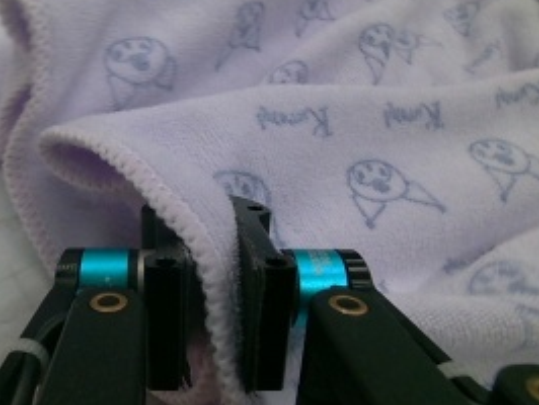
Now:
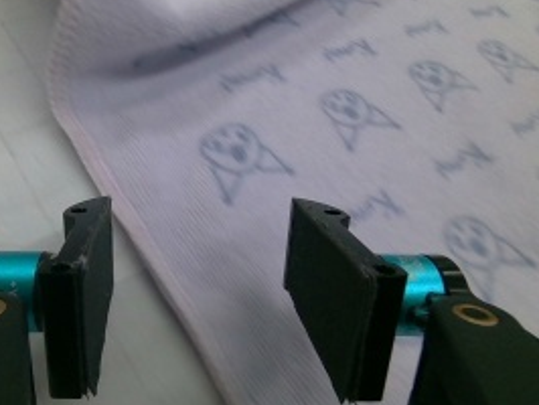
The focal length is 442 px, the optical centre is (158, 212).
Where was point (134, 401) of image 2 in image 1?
out of view
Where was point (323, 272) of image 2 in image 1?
on the gripper
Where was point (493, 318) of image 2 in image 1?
on the gripper
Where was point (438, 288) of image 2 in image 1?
on the gripper
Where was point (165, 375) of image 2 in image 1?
out of view
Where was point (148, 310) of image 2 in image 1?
out of view
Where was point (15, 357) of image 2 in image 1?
on the gripper
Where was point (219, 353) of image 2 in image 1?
out of view
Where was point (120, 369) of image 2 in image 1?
out of view
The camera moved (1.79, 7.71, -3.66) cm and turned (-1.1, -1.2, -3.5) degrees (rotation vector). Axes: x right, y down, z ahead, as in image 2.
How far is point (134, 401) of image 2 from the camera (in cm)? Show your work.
Match in image 1: out of view, so can't triangulate
Estimated depth ≈ 9.7 cm
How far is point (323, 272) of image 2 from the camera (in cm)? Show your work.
Match in image 1: it moves with the camera, so can't triangulate
Estimated depth ≈ 8.2 cm
